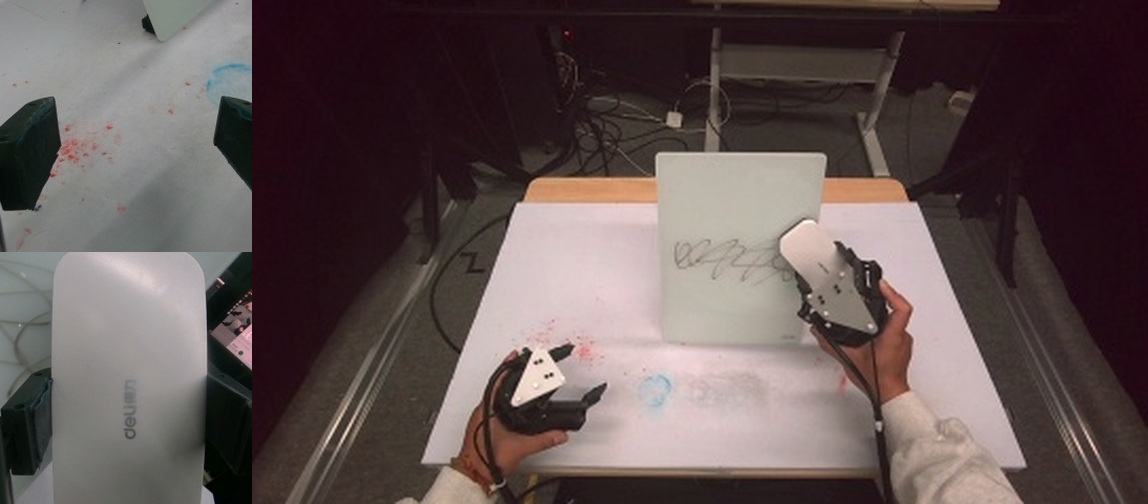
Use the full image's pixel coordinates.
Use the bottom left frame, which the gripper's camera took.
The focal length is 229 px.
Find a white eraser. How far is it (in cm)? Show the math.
Location: (128, 378)
Edges: (53, 377), (206, 377)
Span in pixels = 206 - 53 = 153 px
Real span ~ 6.0 cm
Distance = focal length * real span / span in pixels = 229 * 6.0 / 153 = 9.0 cm
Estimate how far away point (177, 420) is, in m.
0.088
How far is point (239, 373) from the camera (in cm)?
142.7
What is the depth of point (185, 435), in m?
0.088
